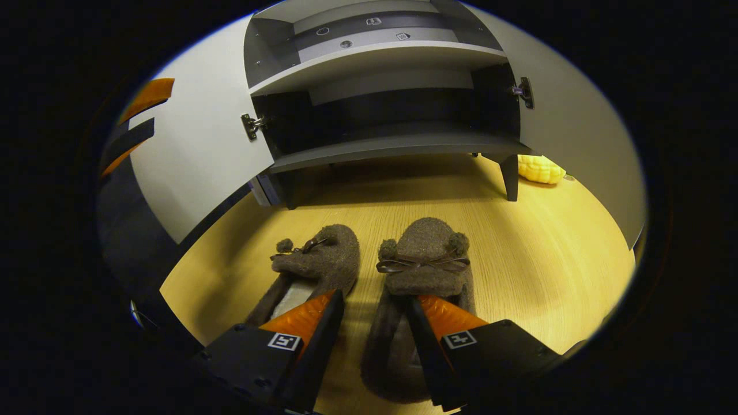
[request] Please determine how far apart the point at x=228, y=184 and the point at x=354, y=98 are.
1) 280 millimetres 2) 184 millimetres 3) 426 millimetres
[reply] 3
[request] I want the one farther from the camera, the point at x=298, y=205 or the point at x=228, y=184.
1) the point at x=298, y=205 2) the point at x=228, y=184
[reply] 1
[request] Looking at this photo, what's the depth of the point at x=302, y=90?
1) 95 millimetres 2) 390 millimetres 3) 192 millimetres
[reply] 2
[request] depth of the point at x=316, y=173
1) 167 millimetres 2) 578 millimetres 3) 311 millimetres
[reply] 2
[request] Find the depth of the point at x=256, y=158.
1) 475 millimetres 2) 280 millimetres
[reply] 2
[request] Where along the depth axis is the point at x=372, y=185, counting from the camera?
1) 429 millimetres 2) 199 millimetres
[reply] 1
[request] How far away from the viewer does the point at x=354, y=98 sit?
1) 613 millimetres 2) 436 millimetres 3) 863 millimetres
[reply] 2
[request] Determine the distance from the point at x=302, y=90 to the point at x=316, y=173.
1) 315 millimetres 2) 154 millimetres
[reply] 1
